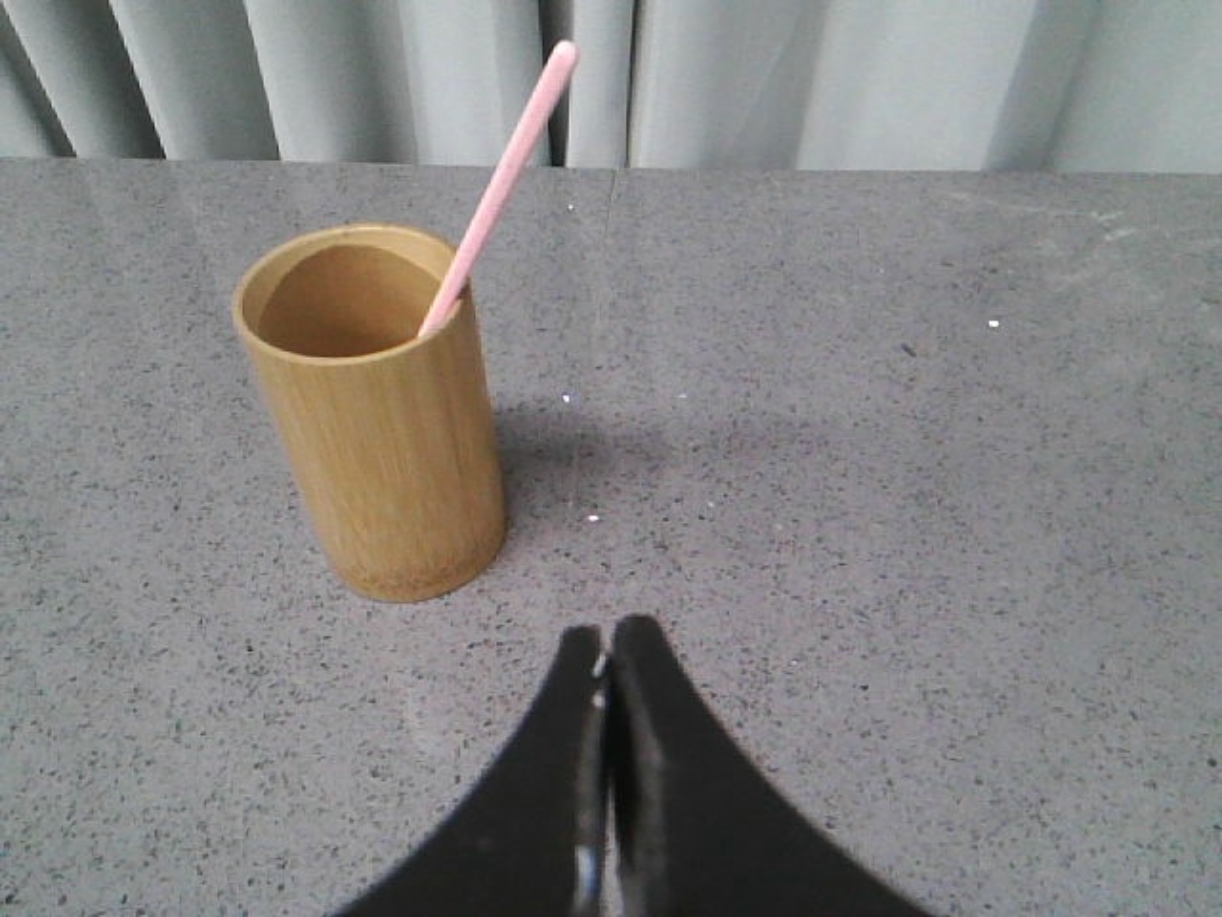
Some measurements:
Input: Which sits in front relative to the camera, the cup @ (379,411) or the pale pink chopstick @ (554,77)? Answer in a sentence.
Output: Depth-wise, of the cup @ (379,411) and the pale pink chopstick @ (554,77), the nearer is the pale pink chopstick.
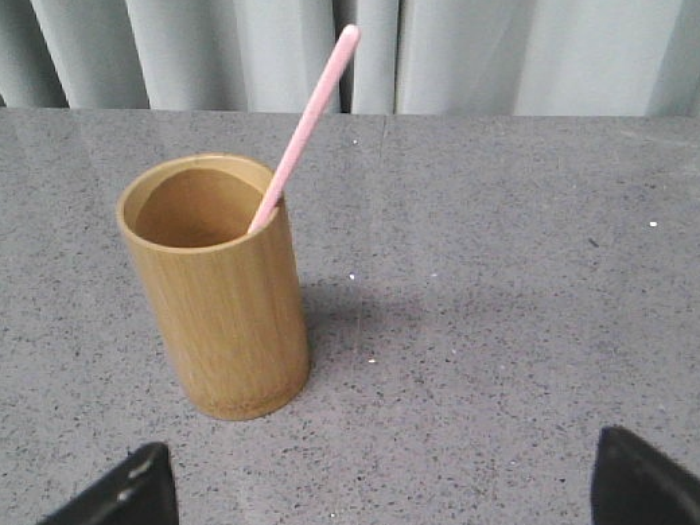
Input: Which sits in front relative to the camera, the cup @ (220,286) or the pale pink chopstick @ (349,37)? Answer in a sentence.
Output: Depth-wise, of the cup @ (220,286) and the pale pink chopstick @ (349,37), the nearer is the pale pink chopstick.
